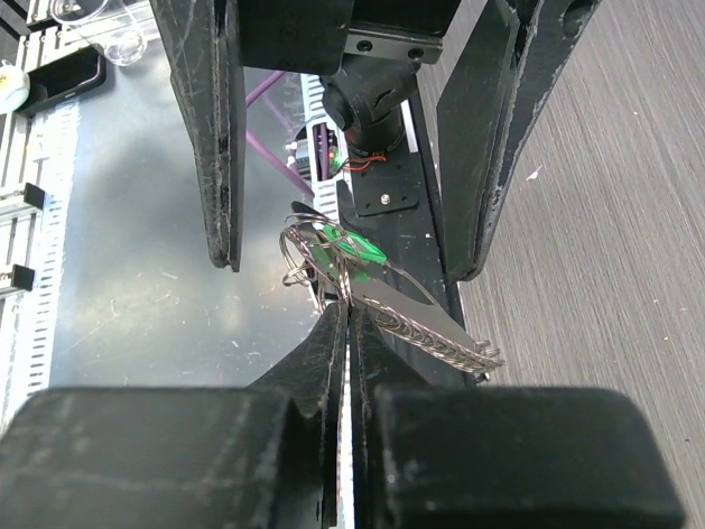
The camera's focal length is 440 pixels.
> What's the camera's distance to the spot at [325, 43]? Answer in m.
Approximately 0.151m.
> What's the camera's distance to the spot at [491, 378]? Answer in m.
About 0.409m from the camera.
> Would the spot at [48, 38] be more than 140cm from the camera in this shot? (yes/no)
No.
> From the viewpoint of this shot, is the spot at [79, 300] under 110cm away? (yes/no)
Yes.
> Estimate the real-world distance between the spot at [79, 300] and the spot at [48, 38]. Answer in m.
Roughly 0.464m.
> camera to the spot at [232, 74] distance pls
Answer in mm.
Its depth is about 110mm.
